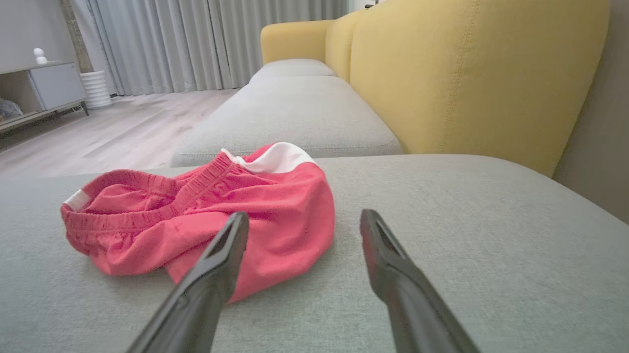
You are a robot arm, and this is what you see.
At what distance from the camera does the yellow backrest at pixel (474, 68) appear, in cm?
It's roughly 53.7 cm from the lens.

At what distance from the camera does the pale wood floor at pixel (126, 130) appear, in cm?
It's roughly 202.9 cm from the lens.

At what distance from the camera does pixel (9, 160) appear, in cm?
It's roughly 157.1 cm from the lens.

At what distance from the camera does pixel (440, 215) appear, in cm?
It's roughly 29.4 cm from the lens.

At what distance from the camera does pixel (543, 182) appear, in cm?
It's roughly 39.2 cm from the lens.

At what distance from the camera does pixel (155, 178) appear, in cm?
It's roughly 24.2 cm from the lens.

